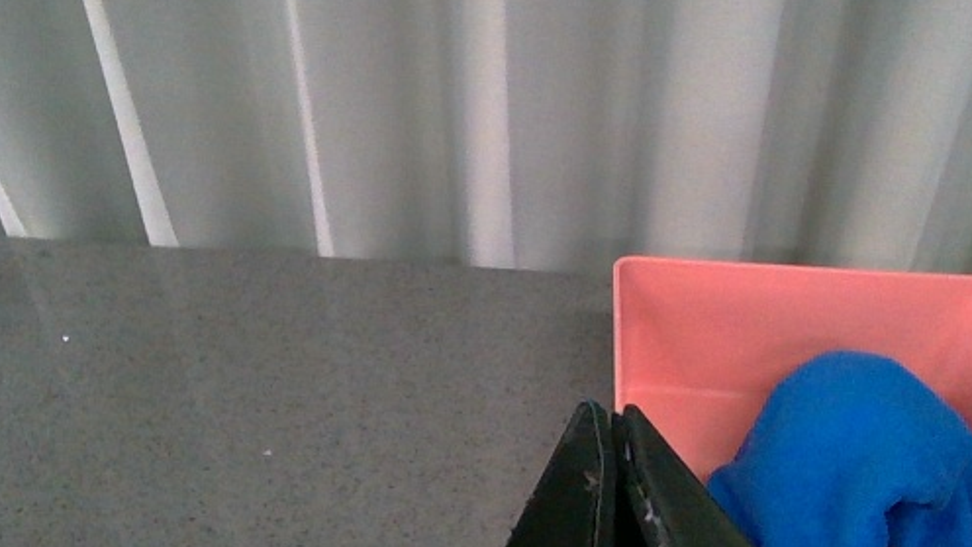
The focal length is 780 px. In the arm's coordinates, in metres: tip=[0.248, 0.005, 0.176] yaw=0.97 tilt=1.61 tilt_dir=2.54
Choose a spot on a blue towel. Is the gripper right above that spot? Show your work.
Blue towel: pixel (869, 487)
Where the gripper would land: below the image
Gap right in the image ≈ 0.157 m
Gap up in the image ≈ 0.202 m
Image right, in the arm's axes = (cos(yaw), sin(yaw)) = (cos(0.97), sin(0.97)) = (0.565, 0.825)
Image up, in the arm's axes = (-sin(yaw), cos(yaw)) = (-0.825, 0.565)
Move = gap right × image right + gap up × image up = 0.157 × (0.565, 0.825) + 0.202 × (-0.825, 0.565) = (-0.078, 0.244) m
New position = tip + move = (0.248, 0.005) + (-0.078, 0.244) = (0.170, 0.249) m
Distance to move = √((-0.078)² + 0.244²) = 0.256 m
Lined up (within 0.02 m)? 0.256 ≥ 0.02, so no
